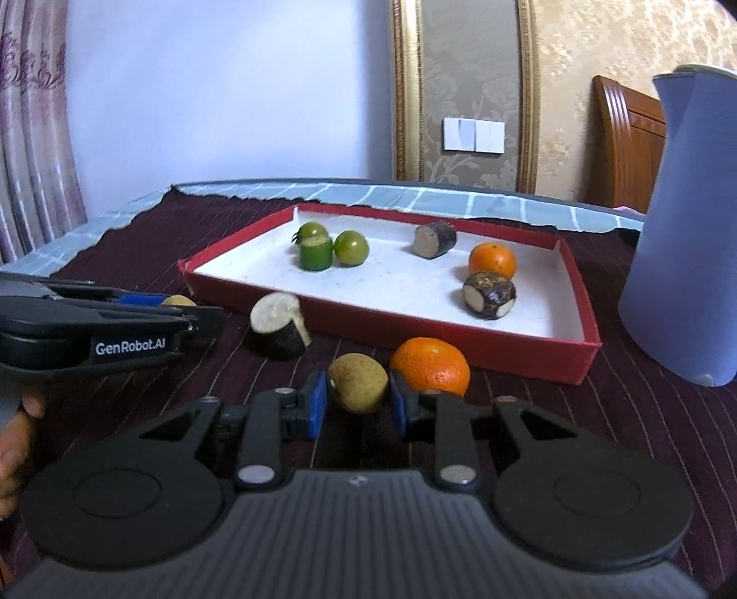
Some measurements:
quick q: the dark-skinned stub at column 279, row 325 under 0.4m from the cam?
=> Yes
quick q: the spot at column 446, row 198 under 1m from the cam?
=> Yes
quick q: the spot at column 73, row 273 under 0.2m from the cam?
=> No
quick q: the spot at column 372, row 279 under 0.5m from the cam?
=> Yes
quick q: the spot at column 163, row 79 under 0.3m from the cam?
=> No
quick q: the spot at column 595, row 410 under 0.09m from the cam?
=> No
